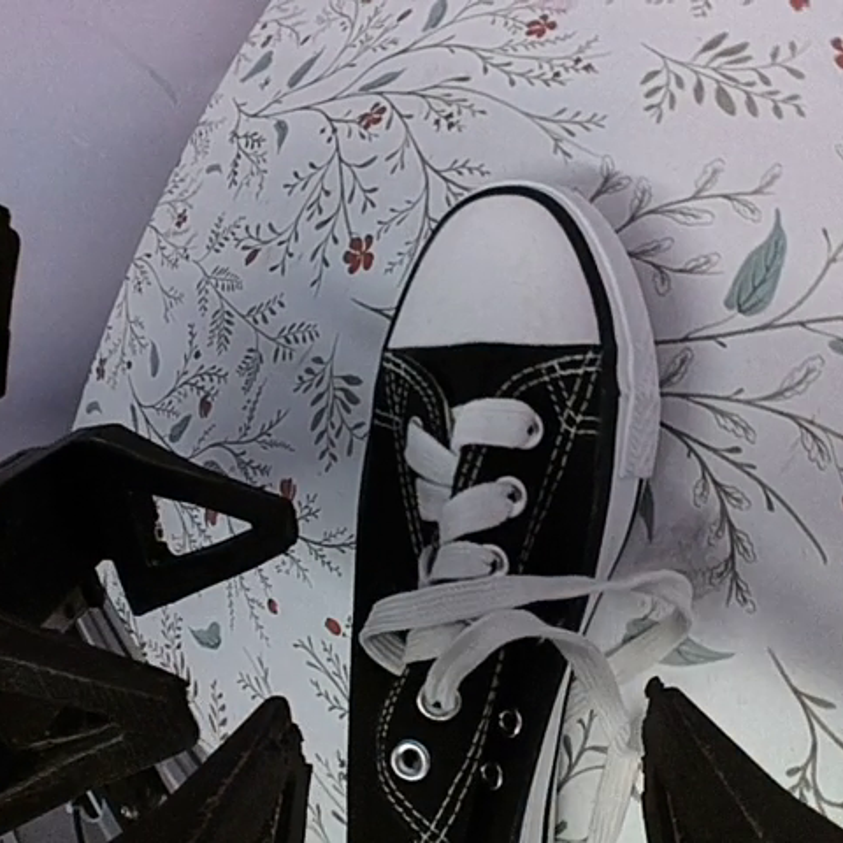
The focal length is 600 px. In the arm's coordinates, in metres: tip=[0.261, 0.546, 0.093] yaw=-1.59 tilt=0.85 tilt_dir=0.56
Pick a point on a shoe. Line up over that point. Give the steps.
Shoe: at (518, 408)
Going straight down, the gripper lands at: (573, 677)
Offset right in the picture ≈ -0.007 m
Offset up in the picture ≈ 0.065 m
Picture right, in the arm's axes = (cos(yaw), sin(yaw)) = (cos(-1.59), sin(-1.59)) = (-0.019, -1.000)
Picture up, in the arm's axes = (-sin(yaw), cos(yaw)) = (1.000, -0.019)
Move = offset right × picture right + offset up × picture up = -0.007 × (-0.019, -1.000) + 0.065 × (1.000, -0.019) = (0.065, 0.006) m
Goal = tip + move = (0.261, 0.546) + (0.065, 0.006) = (0.326, 0.552) m
Distance to move = √(0.065² + 0.006²) = 0.065 m
Lined up to begin with (within 0.02 m)? 0.065 ≥ 0.02, so no
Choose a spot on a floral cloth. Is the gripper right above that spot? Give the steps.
Floral cloth: at (803, 165)
Going straight down, the gripper lands at: (573, 677)
Offset right in the picture ≈ 0.075 m
Offset up in the picture ≈ 0.137 m
Picture right, in the arm's axes = (cos(yaw), sin(yaw)) = (cos(-1.59), sin(-1.59)) = (-0.019, -1.000)
Picture up, in the arm's axes = (-sin(yaw), cos(yaw)) = (1.000, -0.019)
Move = offset right × picture right + offset up × picture up = 0.075 × (-0.019, -1.000) + 0.137 × (1.000, -0.019) = (0.136, -0.078) m
Goal = tip + move = (0.261, 0.546) + (0.136, -0.078) = (0.397, 0.468) m
Distance to move = √(0.136² + (-0.078)²) = 0.157 m
Lined up (within 0.02 m)? 0.157 ≥ 0.02, so no
